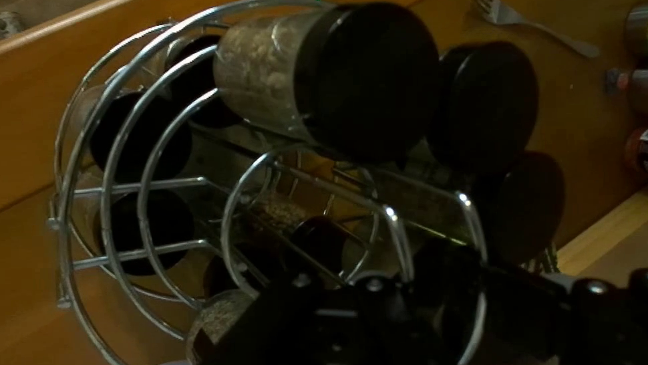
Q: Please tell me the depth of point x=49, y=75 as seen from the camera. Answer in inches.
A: Point x=49, y=75 sits about 12.5 inches away.
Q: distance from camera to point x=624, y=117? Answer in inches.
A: It's 20.7 inches away.
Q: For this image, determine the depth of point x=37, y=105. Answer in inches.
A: 12.6 inches or so.
